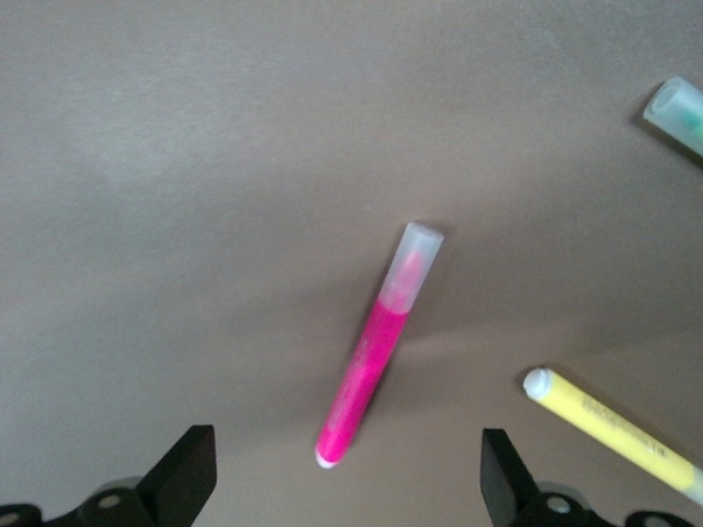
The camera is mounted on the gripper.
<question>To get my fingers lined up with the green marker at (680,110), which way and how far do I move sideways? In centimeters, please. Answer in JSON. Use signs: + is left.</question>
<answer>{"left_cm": -11.6}</answer>
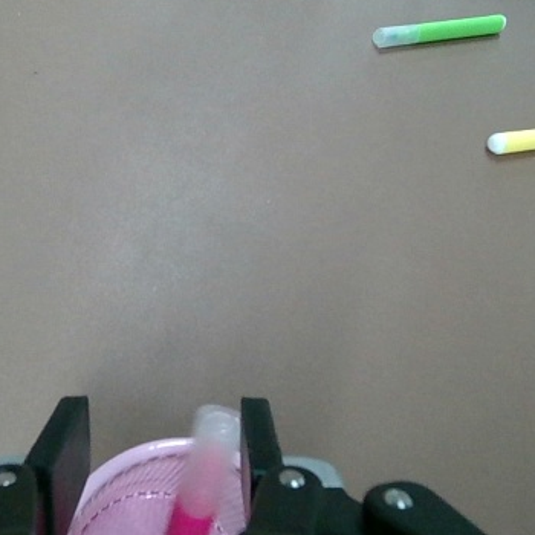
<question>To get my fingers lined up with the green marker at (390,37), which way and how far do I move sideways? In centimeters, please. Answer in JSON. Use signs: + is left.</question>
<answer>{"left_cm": -16.4}</answer>
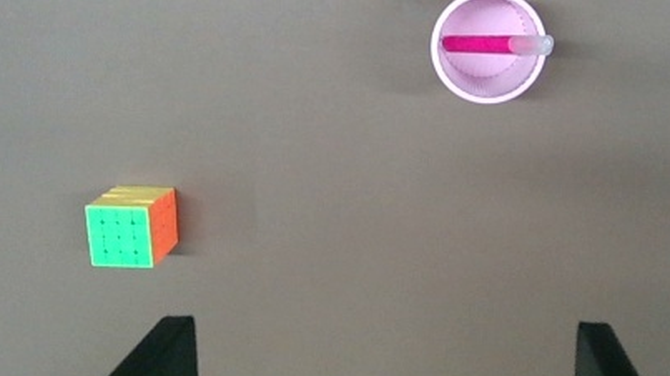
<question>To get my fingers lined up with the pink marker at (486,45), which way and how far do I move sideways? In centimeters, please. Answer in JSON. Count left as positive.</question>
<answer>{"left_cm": -6.0}</answer>
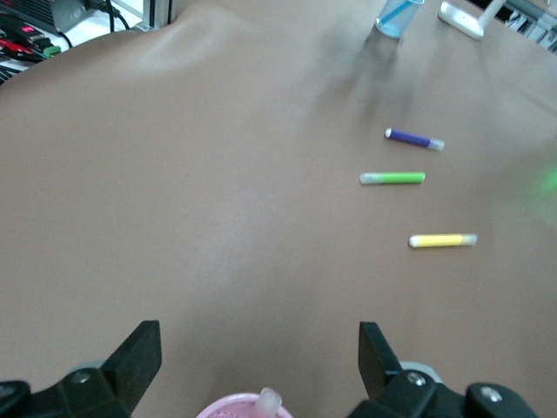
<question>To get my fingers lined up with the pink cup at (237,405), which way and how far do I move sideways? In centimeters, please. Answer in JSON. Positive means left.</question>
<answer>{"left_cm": 2.1}</answer>
